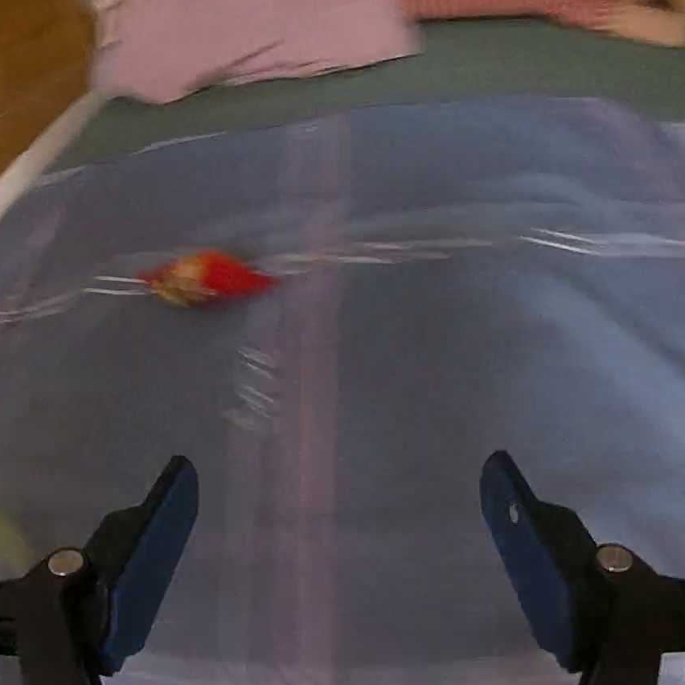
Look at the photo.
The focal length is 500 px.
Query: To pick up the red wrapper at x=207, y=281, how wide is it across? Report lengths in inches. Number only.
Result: 1.6
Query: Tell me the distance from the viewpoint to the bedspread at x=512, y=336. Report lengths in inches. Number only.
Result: 12.2
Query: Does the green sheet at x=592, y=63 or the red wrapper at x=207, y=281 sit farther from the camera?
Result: green sheet
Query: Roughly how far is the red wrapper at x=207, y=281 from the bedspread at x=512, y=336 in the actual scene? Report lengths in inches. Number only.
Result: 8.9
